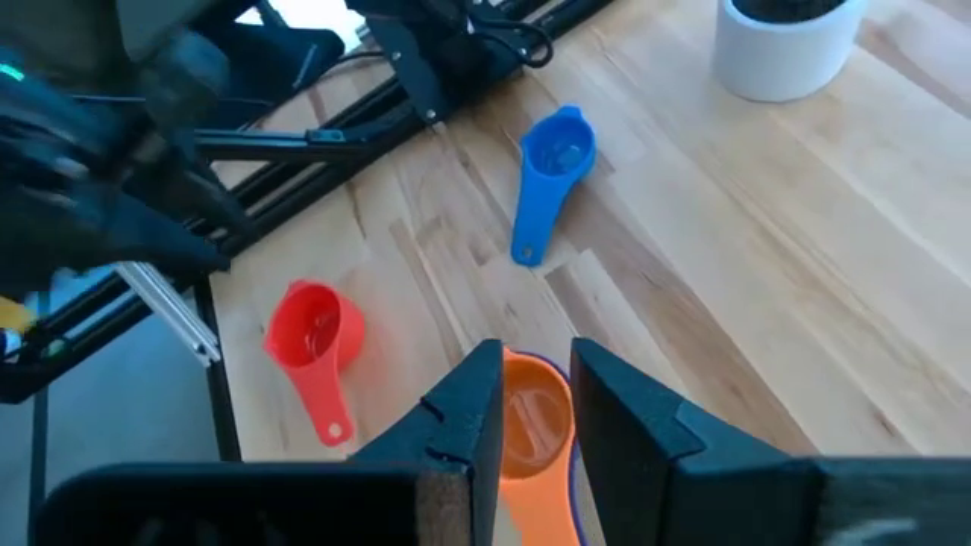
After going 8 centimeters forward, am I still short of the orange cup located at column 530, row 425? True or false?
Answer:
true
In the wrist camera's image, what's the vertical gap between the orange cup located at column 530, row 425 and the gripper's pointing direction? Answer in a sentence.
Answer:
Shift 17.1 centimeters down to line up.
